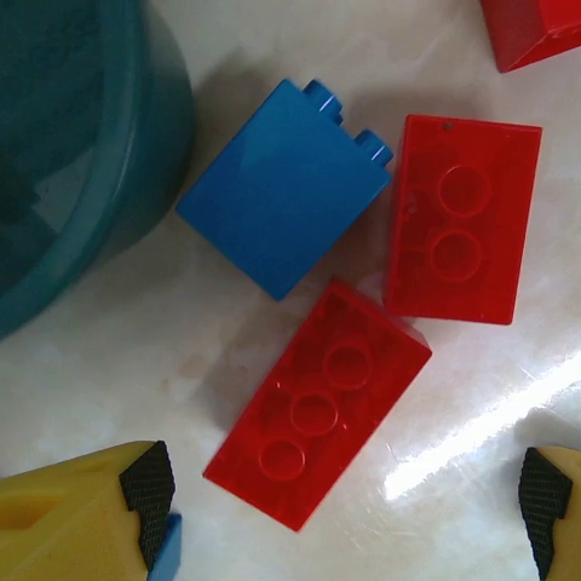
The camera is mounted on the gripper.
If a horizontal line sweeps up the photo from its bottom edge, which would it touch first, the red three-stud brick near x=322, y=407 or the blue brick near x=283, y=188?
The red three-stud brick
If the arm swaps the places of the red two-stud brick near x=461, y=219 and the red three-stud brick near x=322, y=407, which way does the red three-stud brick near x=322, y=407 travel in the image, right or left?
Right
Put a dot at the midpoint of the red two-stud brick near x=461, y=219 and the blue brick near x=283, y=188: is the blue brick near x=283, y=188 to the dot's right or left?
Left
